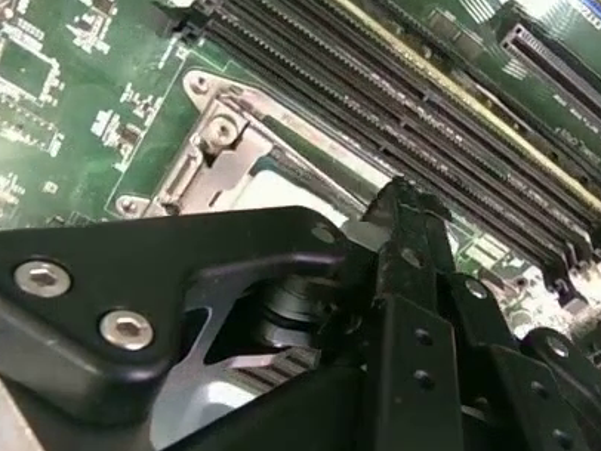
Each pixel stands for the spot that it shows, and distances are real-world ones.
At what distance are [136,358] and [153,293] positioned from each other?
1.2 cm

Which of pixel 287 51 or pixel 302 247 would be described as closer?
pixel 302 247

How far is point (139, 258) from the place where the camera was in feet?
0.278

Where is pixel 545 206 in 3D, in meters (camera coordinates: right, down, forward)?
(0.078, -0.006, 0.180)

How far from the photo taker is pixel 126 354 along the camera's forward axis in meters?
0.070

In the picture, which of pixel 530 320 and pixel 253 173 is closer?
pixel 253 173

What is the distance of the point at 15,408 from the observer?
7.0cm

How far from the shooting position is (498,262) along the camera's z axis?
0.646 ft

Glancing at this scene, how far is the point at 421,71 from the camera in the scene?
16.0cm

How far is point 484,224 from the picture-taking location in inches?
7.29

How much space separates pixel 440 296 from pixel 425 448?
53 millimetres

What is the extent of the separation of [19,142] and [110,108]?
0.121ft

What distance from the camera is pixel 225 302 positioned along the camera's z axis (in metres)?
0.096

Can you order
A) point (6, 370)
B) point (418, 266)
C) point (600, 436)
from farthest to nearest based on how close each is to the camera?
point (418, 266)
point (600, 436)
point (6, 370)

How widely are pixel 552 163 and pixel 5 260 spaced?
149 millimetres

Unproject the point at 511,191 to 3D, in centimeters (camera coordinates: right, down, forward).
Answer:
(6.5, -1.1, 17.6)

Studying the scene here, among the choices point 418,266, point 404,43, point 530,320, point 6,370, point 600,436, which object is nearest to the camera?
point 6,370

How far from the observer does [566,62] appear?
146 mm

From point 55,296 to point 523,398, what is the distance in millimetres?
65

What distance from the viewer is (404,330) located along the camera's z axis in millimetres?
88

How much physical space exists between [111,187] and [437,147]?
110 millimetres

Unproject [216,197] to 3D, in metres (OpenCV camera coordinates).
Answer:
(-0.026, -0.009, 0.193)
